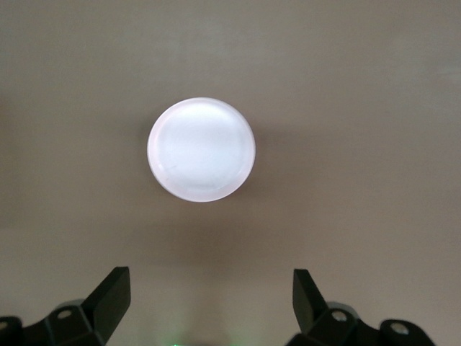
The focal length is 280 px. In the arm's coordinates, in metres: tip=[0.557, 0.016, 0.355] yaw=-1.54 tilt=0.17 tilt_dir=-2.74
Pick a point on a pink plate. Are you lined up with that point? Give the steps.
Pink plate: pixel (201, 150)
Where the gripper would land: (211, 153)
Error right in the picture ~ -0.019 m
Error up in the picture ~ 0.007 m
Picture right, in the arm's axes = (cos(yaw), sin(yaw)) = (cos(-1.54), sin(-1.54)) = (0.031, -1.000)
Picture up, in the arm's axes = (-sin(yaw), cos(yaw)) = (1.000, 0.031)
Move = error right * picture right + error up * picture up = -0.019 * (0.031, -1.000) + 0.007 * (1.000, 0.031) = (0.006, 0.019) m
Target = tip + move = (0.557, 0.016) + (0.006, 0.019) = (0.563, 0.035) m
Length of the move = sqrt(0.006**2 + 0.019**2) = 0.01992 m
Lined up (within 0.02 m)? 0.01992 < 0.02, so yes
